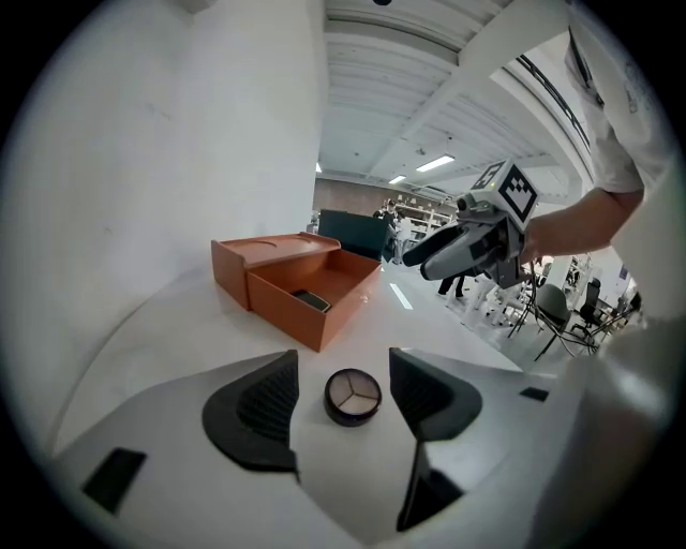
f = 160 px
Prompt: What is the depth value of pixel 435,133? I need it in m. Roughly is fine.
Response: around 1.93 m

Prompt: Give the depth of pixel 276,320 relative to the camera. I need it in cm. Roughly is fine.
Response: around 20 cm

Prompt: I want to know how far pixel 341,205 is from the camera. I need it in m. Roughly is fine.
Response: around 4.09 m

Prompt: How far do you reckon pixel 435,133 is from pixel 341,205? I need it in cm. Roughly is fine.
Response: around 270 cm

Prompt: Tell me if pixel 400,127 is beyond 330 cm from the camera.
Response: no

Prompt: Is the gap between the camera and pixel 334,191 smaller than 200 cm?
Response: no

